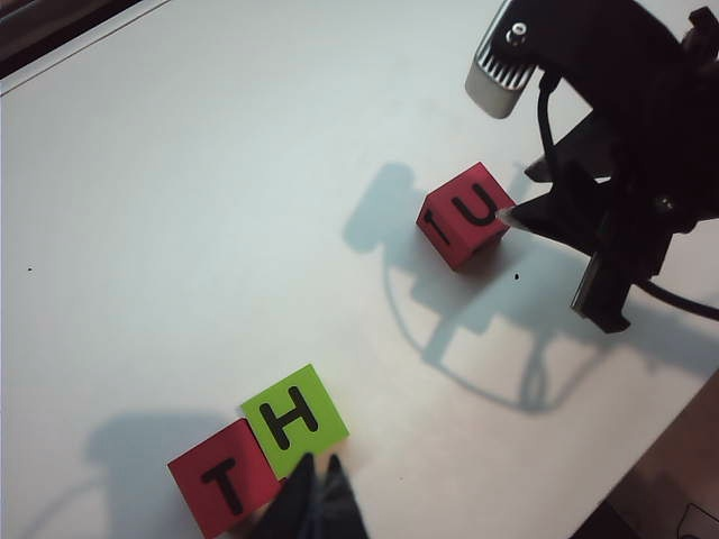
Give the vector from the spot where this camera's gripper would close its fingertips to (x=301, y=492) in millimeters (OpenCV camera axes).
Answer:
(-2, -1, -10)

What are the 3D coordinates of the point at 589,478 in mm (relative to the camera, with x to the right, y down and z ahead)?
(157, 149, 366)

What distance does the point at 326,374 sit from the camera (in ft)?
1.24

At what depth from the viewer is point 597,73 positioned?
0.21 m

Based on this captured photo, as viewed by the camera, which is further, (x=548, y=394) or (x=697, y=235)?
(x=697, y=235)

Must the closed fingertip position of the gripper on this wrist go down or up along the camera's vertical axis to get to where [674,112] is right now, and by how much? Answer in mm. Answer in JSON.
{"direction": "up", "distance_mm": 101}

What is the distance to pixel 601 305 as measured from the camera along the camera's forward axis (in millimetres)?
211

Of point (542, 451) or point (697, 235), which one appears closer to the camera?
point (542, 451)

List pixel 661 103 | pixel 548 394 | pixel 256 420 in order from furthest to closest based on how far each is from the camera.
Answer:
pixel 548 394, pixel 256 420, pixel 661 103

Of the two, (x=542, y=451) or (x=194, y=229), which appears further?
(x=194, y=229)

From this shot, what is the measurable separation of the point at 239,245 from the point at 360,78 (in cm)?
18.9

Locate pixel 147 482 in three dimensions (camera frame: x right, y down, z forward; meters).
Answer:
(-0.150, 0.144, 0.348)

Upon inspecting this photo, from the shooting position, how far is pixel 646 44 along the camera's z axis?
0.685 feet

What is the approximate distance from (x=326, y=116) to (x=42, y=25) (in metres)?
0.27

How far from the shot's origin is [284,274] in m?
0.40

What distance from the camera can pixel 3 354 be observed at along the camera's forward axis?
0.37 meters

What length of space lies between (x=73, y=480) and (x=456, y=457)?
26.3cm

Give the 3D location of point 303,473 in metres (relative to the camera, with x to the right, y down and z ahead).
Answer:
(-0.011, 0.035, 0.089)

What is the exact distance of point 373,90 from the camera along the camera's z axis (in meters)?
0.46

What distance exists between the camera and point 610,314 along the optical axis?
0.700ft

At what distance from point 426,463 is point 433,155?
0.25 metres

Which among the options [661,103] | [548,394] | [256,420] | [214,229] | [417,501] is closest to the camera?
[661,103]

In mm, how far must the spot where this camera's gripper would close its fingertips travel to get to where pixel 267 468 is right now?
235

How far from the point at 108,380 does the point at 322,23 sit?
0.36 meters

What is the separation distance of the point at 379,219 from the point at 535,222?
160mm

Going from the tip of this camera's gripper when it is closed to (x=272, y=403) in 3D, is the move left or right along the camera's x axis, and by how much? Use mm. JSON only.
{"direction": "left", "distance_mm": 52}

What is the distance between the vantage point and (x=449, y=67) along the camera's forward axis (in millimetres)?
470
